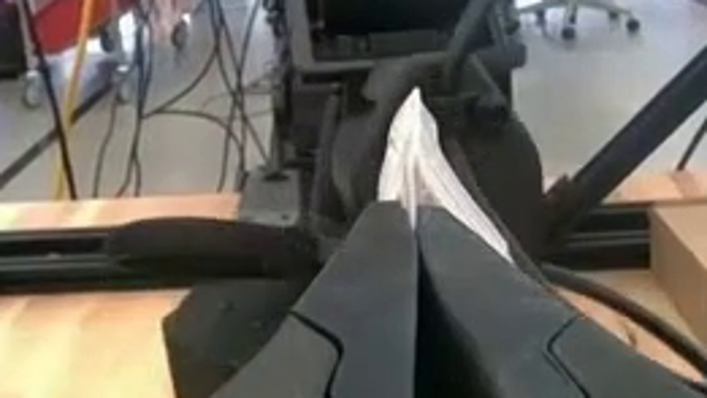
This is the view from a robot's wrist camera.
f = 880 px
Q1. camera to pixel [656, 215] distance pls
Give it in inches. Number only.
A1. 24.5

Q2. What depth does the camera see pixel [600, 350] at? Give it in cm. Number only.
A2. 7.0

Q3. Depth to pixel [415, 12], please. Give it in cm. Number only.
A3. 33.1

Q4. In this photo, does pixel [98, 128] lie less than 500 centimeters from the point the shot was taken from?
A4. yes

